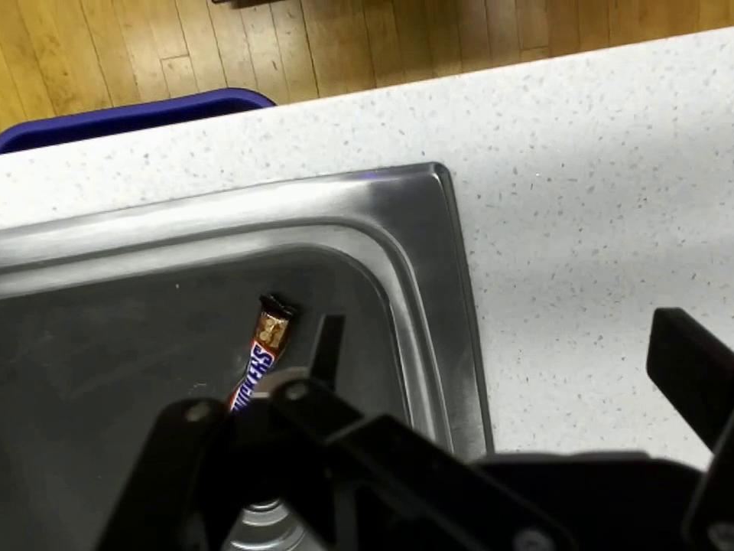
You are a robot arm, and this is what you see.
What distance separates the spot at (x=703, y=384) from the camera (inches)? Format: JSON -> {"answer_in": 5.0}
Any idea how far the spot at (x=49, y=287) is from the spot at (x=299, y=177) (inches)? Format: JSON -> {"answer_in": 6.6}
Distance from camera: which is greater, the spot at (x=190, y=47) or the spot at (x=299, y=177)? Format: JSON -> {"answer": "spot at (x=190, y=47)"}
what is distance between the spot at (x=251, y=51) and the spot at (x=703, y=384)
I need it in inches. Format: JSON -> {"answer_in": 44.3}
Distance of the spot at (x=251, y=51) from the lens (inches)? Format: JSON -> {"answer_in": 43.5}
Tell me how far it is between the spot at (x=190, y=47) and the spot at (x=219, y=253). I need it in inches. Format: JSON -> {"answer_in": 36.4}
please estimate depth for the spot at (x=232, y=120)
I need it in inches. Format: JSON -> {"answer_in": 12.0}
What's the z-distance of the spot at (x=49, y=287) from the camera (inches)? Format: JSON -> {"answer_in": 13.6}
